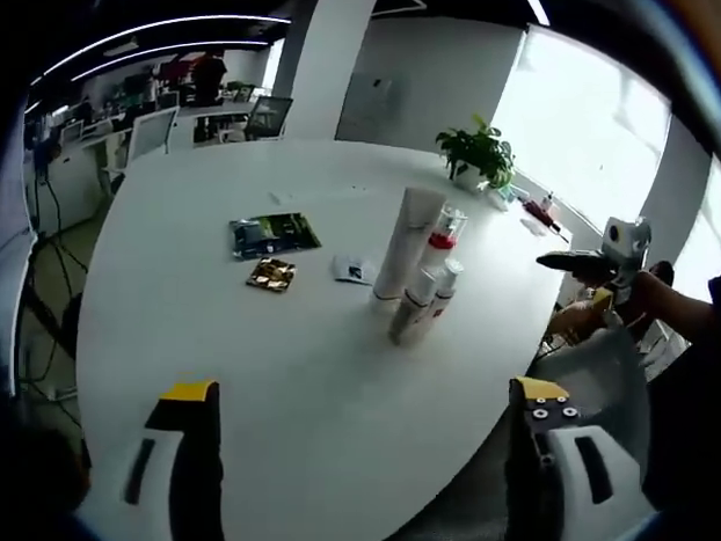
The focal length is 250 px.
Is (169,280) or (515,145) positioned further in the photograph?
(515,145)

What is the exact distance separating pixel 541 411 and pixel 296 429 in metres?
0.22

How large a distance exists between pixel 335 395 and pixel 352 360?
2.01 inches

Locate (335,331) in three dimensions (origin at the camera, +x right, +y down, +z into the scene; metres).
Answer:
(-0.032, 0.078, 0.305)

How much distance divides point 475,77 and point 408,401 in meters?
2.98

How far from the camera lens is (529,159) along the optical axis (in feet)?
5.93

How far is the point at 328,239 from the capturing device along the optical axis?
1.487ft

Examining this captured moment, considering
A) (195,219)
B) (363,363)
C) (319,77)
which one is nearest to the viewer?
(363,363)

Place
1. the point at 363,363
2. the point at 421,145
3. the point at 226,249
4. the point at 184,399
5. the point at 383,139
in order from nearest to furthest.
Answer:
the point at 184,399 → the point at 363,363 → the point at 226,249 → the point at 421,145 → the point at 383,139

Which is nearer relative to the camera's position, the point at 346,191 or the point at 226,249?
the point at 226,249

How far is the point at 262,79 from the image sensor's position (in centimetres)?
409.0

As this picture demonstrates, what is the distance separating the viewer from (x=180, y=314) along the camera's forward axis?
25.6cm

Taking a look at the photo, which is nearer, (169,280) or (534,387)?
(534,387)

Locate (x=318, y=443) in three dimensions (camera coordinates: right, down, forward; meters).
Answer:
(-0.043, 0.170, 0.196)

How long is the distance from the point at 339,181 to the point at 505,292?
1.769ft

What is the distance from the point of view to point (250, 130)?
1778mm

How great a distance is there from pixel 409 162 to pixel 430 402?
110.9 centimetres

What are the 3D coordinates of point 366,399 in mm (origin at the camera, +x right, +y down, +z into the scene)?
(6, 143, 246)

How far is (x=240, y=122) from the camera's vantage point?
2.53 m

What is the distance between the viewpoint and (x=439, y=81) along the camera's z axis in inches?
83.12

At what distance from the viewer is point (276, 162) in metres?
0.71

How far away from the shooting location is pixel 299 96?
7.155 feet

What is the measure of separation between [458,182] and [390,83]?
8.633 feet
